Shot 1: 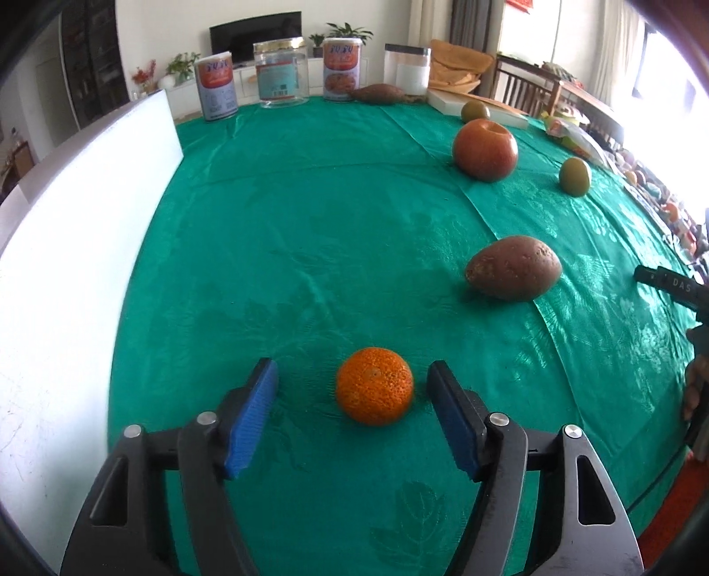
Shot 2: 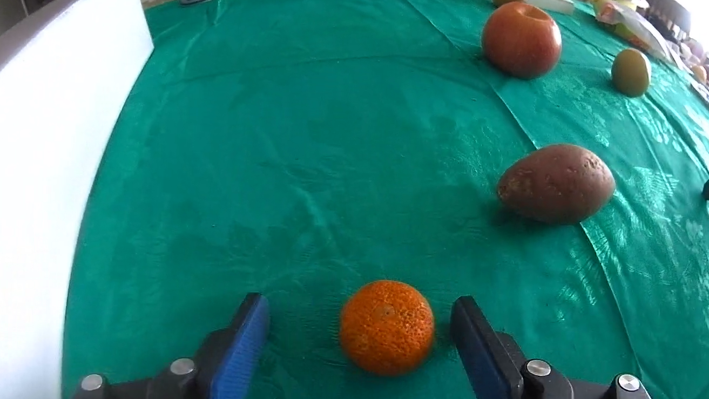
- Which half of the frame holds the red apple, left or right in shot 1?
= right
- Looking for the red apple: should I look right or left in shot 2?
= right
